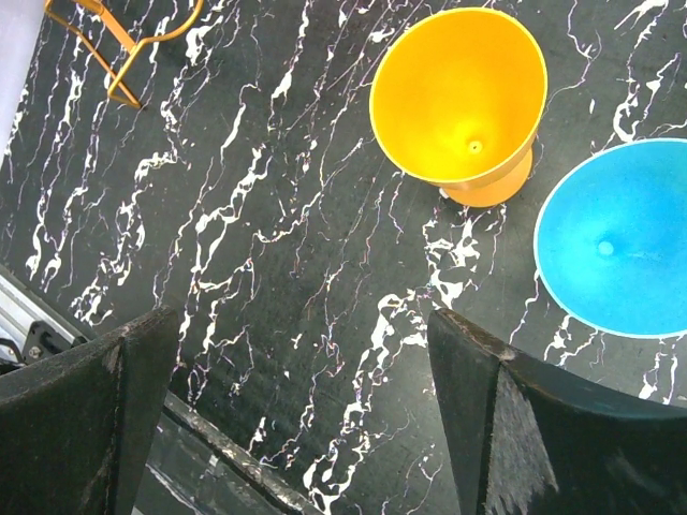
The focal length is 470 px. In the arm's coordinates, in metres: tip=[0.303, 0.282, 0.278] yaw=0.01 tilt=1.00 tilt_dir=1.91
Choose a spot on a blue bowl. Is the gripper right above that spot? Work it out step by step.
Blue bowl: pixel (657, 227)
Going straight down, the gripper lands at: (451, 296)
Offset right in the image ≈ 0.129 m
Offset up in the image ≈ 0.041 m
Image right, in the arm's axes = (cos(yaw), sin(yaw)) = (cos(0.01), sin(0.01)) = (1.000, 0.010)
Image up, in the arm's axes = (-sin(yaw), cos(yaw)) = (-0.010, 1.000)
Move = offset right * image right + offset up * image up = 0.129 * (1.000, 0.010) + 0.041 * (-0.010, 1.000) = (0.129, 0.042) m
Goal = tip + move = (0.303, 0.282) + (0.129, 0.042) = (0.432, 0.324) m
Length of the move = sqrt(0.129^2 + 0.042^2) = 0.136 m
Lined up (within 0.02 m)? 0.136 >= 0.02, so no
